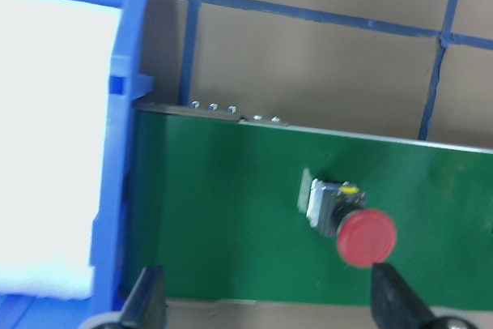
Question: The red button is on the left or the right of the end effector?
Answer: right

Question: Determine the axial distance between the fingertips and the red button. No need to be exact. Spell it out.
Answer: nine centimetres

